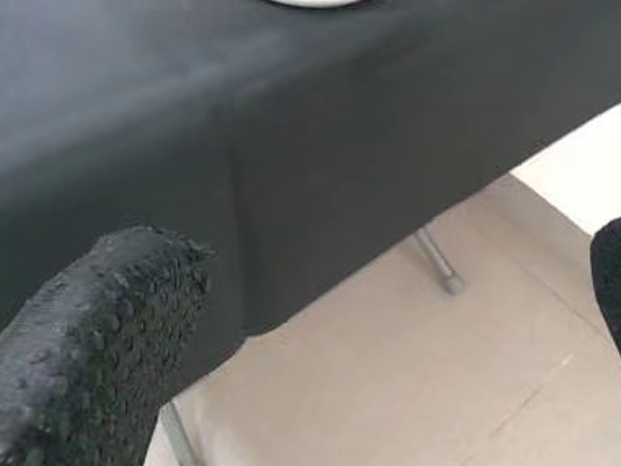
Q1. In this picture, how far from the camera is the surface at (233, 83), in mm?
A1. around 184 millimeters

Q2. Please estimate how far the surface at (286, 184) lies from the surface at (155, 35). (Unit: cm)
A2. around 6.1 centimeters

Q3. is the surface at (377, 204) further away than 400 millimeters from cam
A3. no

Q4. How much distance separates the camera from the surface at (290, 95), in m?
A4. around 0.194 meters

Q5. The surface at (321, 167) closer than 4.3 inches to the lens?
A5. no

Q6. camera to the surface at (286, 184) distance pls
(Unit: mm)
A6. around 217 millimeters

